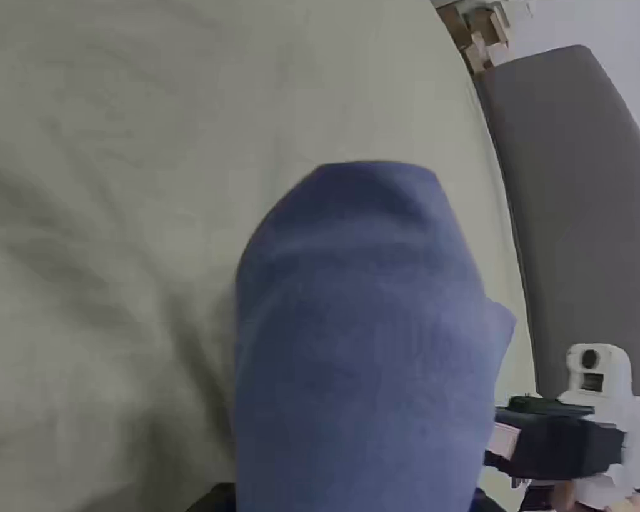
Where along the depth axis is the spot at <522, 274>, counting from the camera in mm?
898 millimeters
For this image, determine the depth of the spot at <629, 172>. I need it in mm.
770 millimeters
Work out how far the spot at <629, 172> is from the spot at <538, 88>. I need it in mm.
467 millimeters
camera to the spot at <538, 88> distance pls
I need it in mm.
1052 millimeters
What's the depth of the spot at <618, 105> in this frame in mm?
843 millimeters
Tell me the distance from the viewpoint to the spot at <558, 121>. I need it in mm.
966 millimeters
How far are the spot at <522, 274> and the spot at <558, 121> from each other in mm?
560 millimeters
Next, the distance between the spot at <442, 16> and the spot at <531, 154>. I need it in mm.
5331 millimeters
